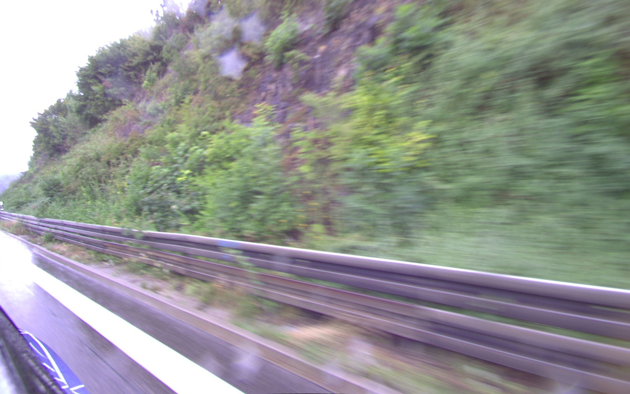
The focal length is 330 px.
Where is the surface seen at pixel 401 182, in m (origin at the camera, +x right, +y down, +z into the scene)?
(1.61, -0.22, 5.79)

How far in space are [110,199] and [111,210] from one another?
347 cm

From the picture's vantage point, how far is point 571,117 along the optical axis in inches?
174

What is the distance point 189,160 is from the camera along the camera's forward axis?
38.3 feet

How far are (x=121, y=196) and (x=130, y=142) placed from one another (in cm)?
371

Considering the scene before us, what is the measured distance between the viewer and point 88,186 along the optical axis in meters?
16.6

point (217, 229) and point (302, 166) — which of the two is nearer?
point (217, 229)

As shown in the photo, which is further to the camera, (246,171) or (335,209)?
(246,171)

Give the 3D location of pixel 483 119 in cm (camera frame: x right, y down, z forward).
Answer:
(282, -120, 533)

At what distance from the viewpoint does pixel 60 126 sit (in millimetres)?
52479

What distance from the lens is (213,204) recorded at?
26.2 ft

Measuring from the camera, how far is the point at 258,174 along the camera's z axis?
25.0ft

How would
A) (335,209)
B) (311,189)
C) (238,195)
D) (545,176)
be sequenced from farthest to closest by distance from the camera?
(238,195) → (311,189) → (335,209) → (545,176)

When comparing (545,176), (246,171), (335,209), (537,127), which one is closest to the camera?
(545,176)

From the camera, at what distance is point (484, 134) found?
525 centimetres

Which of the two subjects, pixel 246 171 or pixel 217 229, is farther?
pixel 246 171

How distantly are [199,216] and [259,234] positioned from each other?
2510mm

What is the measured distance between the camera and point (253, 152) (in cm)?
858

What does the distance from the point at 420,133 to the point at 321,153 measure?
229 cm

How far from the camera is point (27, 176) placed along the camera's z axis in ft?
209

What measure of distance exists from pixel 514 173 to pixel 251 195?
17.6 ft

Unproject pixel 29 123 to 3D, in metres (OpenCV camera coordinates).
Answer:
(-46.80, -11.69, 54.57)

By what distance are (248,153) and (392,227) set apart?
16.0ft
